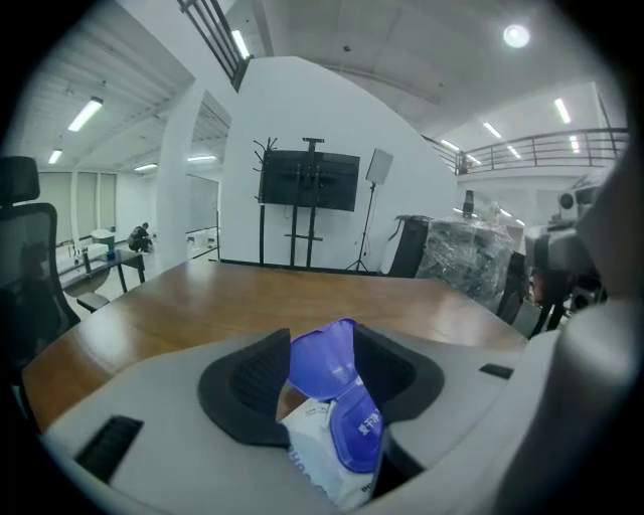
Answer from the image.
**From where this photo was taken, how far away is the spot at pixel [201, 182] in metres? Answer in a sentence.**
The camera is separated from the spot at pixel [201, 182] by 1.87 m.

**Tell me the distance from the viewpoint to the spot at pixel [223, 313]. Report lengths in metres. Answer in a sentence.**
The distance from the camera to the spot at pixel [223, 313] is 0.25 m.

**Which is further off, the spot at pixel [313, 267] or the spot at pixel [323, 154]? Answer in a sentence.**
As for the spot at pixel [313, 267] and the spot at pixel [323, 154], the farther away is the spot at pixel [313, 267].

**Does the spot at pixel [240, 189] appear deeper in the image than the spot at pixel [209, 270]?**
Yes.

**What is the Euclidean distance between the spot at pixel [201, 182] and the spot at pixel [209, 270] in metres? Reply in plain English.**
Straight-line distance, the spot at pixel [201, 182] to the spot at pixel [209, 270]: 2.43 m.

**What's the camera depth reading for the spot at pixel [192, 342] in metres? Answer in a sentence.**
The spot at pixel [192, 342] appears at a camera distance of 0.17 m.

